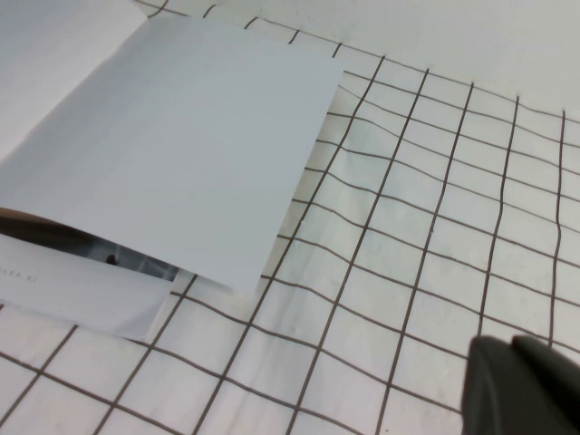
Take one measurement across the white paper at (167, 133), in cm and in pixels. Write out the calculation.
Actual size ≈ 19.3 cm
Endpoints: (68, 98), (298, 179)
Size in the image = √((298 − 68)² + (179 − 98)²) = 244 px
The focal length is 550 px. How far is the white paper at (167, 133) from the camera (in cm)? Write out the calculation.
Depth = focal length × actual size / size in the image = 550 × 19.3 / 244 = 43.5 cm
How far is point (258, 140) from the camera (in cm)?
43.8
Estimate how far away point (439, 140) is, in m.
0.500
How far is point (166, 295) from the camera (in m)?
0.352
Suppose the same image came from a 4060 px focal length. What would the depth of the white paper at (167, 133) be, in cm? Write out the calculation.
Depth = focal length × actual size / size in the image = 4060 × 19.3 / 244 = 321.1 cm
